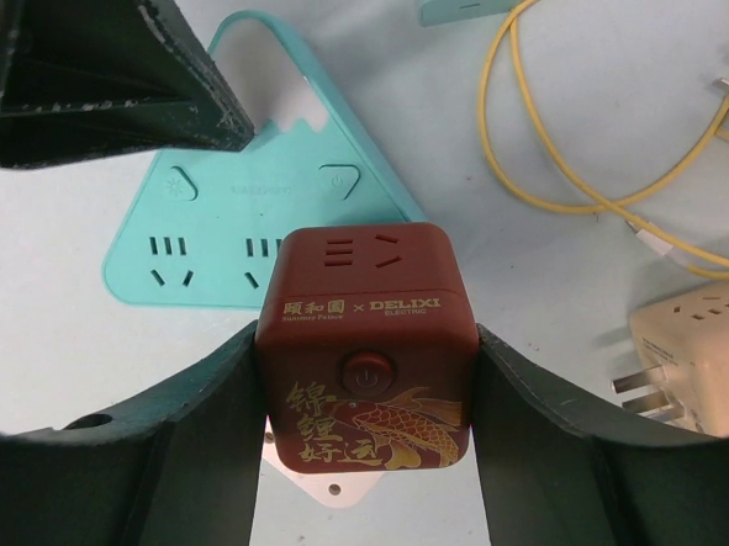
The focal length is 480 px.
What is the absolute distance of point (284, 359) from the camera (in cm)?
11.5

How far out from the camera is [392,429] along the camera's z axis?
0.125m

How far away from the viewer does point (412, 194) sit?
220mm

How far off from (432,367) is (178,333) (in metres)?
0.167

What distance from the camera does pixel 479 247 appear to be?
22.0cm

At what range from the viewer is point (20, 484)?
4.8 centimetres

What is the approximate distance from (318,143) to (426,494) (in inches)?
6.93

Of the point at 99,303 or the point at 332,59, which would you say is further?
the point at 99,303

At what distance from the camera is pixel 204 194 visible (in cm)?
19.1

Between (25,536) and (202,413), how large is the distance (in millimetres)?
39

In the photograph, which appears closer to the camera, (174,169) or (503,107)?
(174,169)

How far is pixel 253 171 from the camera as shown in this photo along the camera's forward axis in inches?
7.32

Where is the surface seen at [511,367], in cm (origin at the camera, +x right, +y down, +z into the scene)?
(3.2, 2.0, 10.3)

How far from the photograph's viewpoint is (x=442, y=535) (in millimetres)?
240

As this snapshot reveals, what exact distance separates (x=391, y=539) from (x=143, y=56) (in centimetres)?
23.7

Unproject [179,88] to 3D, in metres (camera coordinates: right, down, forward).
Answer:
(-0.052, -0.052, 0.135)

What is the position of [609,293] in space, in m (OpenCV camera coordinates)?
(0.112, 0.010, 0.216)

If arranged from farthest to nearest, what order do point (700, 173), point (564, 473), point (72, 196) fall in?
point (72, 196)
point (700, 173)
point (564, 473)

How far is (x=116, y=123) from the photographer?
140 mm

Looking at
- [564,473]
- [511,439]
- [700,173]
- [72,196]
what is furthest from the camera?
[72,196]

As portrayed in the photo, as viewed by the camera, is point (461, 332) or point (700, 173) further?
point (700, 173)

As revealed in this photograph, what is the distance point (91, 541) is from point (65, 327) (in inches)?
8.79

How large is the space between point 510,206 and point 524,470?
149 millimetres
